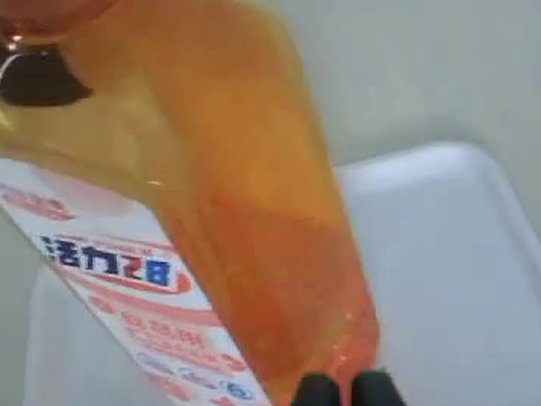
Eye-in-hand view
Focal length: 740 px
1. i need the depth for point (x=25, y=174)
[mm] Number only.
181
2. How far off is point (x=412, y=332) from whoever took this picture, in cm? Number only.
32.1
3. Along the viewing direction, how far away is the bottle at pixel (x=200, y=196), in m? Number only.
0.187
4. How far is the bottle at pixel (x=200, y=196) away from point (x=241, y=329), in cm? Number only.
5.4
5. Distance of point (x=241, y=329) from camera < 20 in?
Yes
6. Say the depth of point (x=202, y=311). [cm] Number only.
21.3
